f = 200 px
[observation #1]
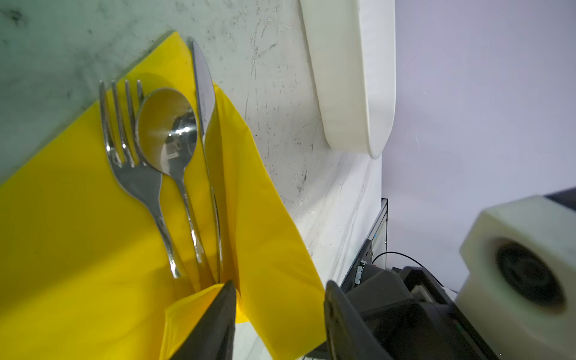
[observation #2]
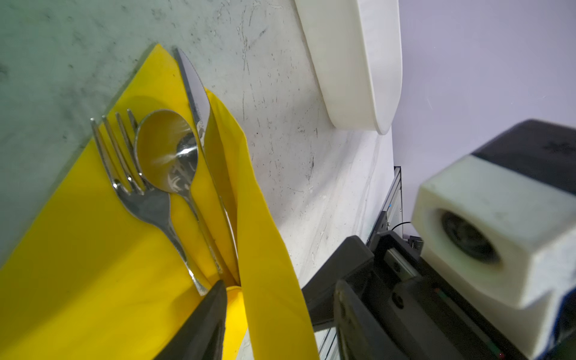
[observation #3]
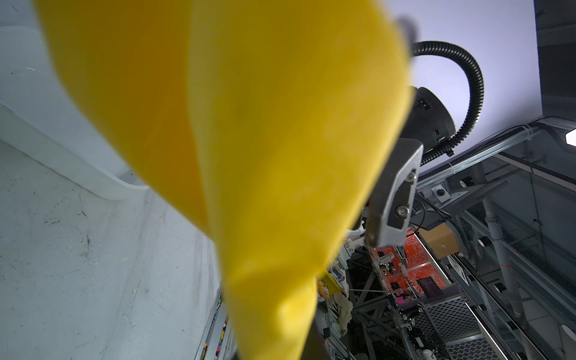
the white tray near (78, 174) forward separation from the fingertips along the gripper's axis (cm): 20.0
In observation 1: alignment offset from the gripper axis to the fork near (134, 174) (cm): 8.0 to the left, 3.9 up
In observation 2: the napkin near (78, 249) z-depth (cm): 9.5
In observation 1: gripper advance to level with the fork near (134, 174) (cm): 3.9
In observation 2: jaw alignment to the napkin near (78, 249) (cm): 9.5 to the left, 1.7 up
